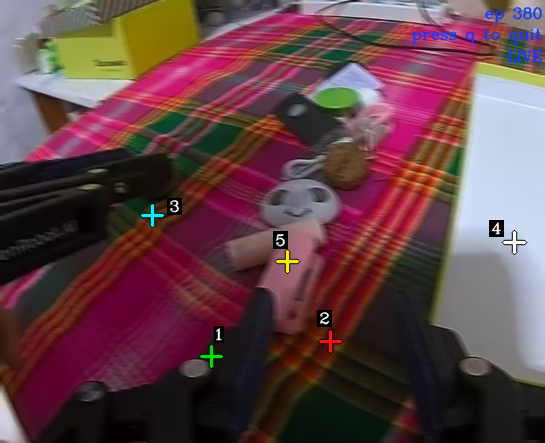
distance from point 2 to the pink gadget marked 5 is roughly 41 millimeters
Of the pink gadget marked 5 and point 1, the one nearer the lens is point 1.
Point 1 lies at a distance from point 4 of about 169 millimeters.
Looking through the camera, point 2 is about 155 millimeters away.
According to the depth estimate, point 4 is 167 millimeters from the camera.
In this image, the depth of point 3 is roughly 240 millimeters.
